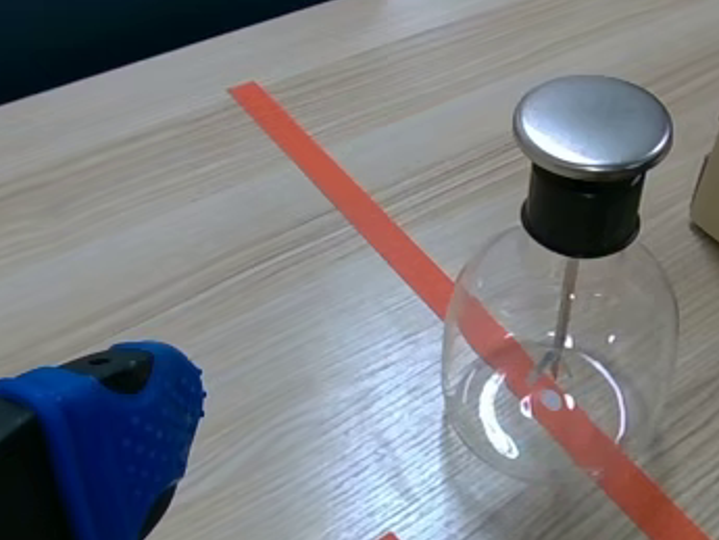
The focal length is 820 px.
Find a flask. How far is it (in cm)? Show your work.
Position in the image: (563, 305)
Endpoints: (461, 271), (669, 286)
Apparent size = sqrt((669 - 461)**2 + (286 - 271)**2) = 209 px
Physical size ~ 7.9 cm
Depth = focal length * physical size / apparent size = 820 * 7.9 / 209 = 31.0 cm
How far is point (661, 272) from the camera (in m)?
0.313
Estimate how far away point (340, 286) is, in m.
0.414
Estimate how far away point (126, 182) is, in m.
0.459
